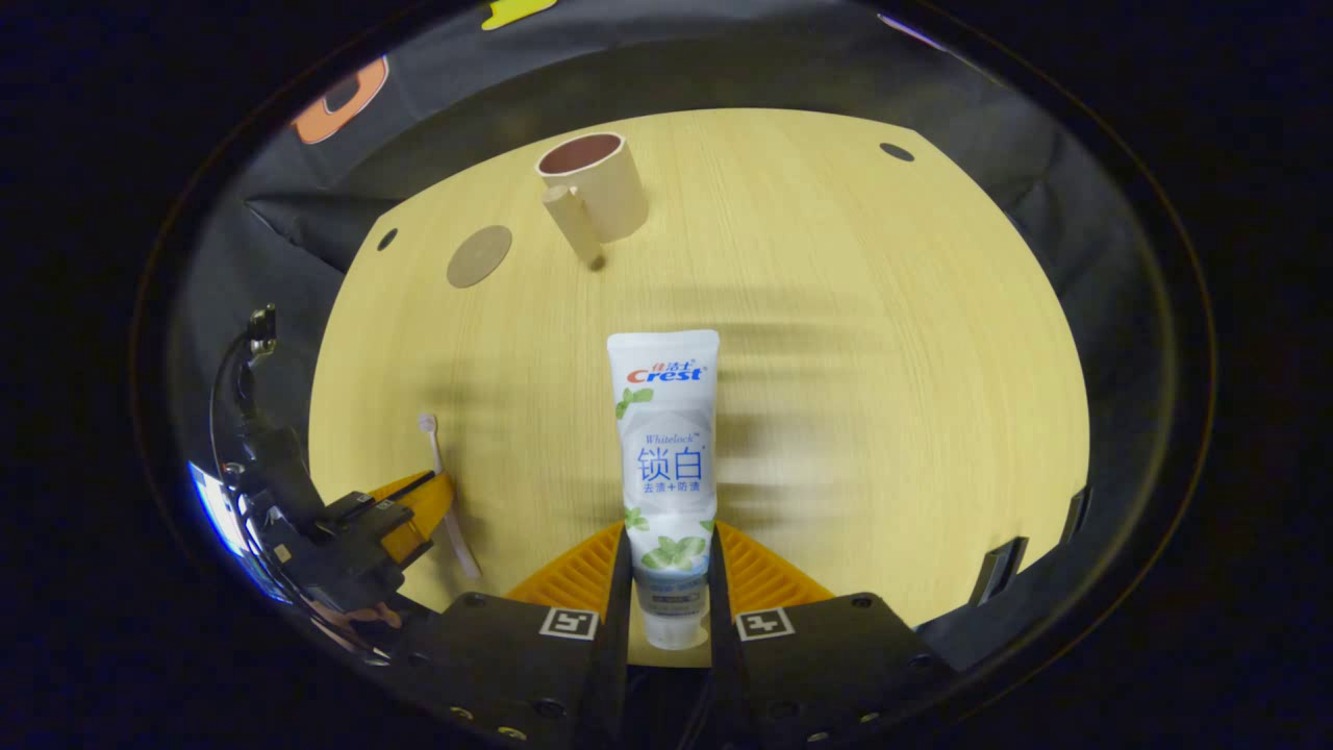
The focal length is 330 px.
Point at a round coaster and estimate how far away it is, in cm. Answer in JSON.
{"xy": [483, 248], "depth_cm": 32.6}
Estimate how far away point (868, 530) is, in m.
0.19
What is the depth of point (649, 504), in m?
0.12
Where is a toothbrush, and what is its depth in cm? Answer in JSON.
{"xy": [428, 418], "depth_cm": 27.2}
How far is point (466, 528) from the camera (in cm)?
23.8
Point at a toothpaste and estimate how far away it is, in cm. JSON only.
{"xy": [663, 363], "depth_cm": 13.1}
